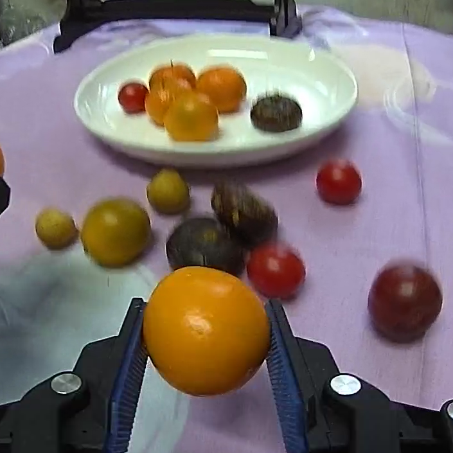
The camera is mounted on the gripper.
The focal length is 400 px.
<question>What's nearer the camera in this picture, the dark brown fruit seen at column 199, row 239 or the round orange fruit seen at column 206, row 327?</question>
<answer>The round orange fruit</answer>
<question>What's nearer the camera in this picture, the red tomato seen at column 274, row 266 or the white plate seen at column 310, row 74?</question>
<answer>The red tomato</answer>
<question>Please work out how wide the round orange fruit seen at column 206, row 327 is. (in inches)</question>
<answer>1.3 in</answer>
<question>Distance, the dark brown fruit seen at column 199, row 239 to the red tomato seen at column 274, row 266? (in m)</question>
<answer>0.044 m</answer>
